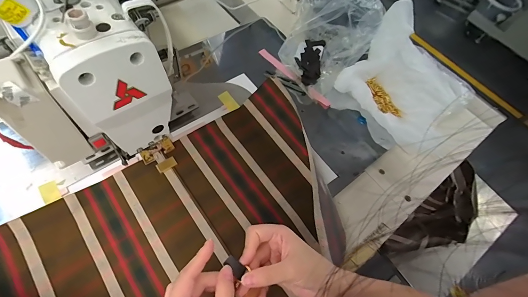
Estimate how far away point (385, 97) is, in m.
0.627
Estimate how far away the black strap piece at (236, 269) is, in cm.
29.4
